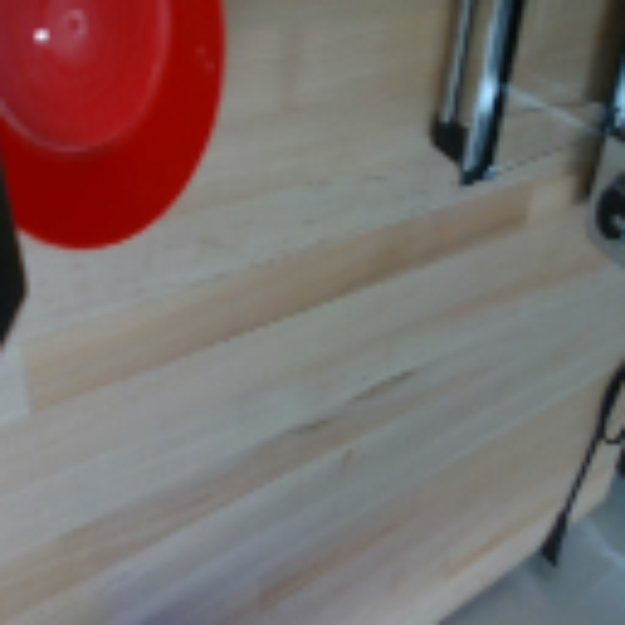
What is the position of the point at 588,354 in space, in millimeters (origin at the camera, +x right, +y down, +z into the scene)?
(305, 36, 675)

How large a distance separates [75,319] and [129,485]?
101 millimetres

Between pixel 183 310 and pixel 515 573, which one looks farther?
pixel 515 573

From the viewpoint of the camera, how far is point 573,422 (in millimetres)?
721

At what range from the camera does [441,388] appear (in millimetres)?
543

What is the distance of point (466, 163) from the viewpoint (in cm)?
38.6

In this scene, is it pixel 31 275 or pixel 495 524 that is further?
pixel 495 524

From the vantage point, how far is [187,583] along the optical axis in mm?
456

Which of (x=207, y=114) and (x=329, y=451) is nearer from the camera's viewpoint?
(x=207, y=114)

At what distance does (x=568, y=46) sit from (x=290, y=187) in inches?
9.58

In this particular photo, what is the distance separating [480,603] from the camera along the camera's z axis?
0.782 meters

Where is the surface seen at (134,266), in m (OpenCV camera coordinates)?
(-0.101, -0.019, 0.340)

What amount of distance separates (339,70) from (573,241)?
0.315 m

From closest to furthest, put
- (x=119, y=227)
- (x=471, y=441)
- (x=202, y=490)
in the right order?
(x=119, y=227) < (x=202, y=490) < (x=471, y=441)

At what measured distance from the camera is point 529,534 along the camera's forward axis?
2.547 ft

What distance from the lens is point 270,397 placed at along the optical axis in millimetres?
432

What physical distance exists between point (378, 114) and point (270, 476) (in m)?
0.217

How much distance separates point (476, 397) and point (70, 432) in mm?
374

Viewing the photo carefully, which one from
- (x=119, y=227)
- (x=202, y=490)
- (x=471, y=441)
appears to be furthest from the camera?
(x=471, y=441)

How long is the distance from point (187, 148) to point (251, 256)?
0.085 meters

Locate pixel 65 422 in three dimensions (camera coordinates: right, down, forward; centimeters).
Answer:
(-14.3, 4.8, 35.1)

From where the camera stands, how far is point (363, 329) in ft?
1.499

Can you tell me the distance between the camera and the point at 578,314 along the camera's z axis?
0.630 m
